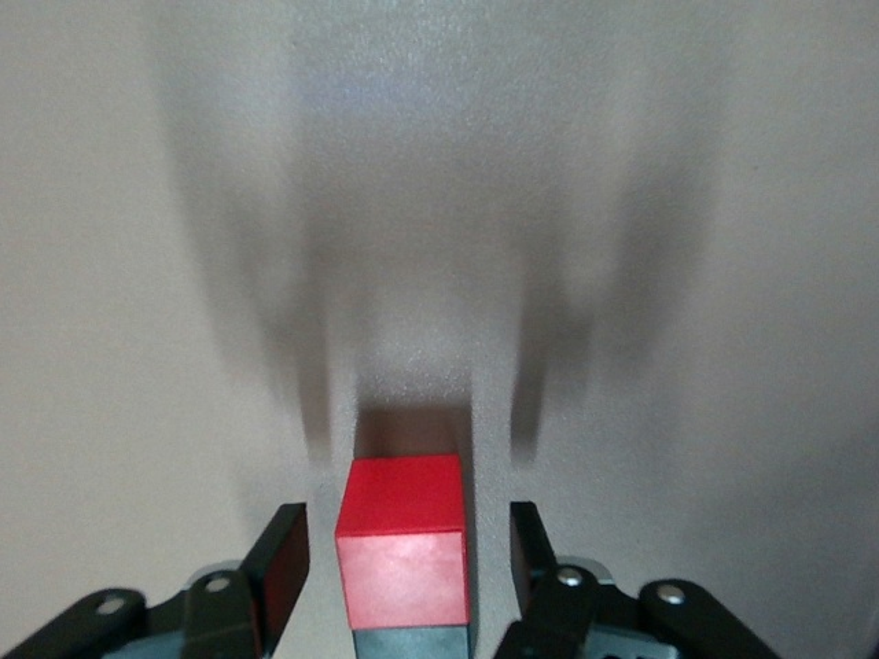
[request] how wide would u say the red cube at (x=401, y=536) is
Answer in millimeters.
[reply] 33 mm
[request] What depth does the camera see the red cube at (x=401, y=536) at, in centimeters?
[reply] 13.8 cm
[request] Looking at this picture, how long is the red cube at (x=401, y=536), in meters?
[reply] 0.047 m
